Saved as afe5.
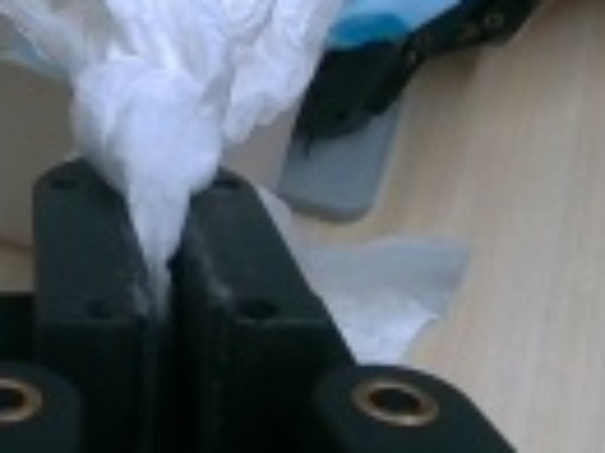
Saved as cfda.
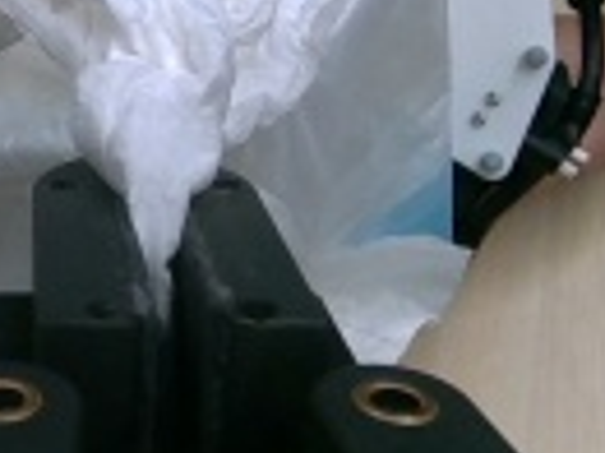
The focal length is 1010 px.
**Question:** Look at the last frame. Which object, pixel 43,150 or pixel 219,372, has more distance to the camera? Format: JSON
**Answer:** {"value": "pixel 43,150"}

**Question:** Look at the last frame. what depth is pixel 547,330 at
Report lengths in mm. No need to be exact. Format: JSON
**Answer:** {"value_mm": 441}

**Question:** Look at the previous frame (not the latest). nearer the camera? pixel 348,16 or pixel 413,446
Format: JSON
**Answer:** {"value": "pixel 413,446"}

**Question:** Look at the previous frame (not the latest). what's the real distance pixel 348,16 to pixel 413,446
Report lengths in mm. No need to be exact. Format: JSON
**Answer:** {"value_mm": 165}

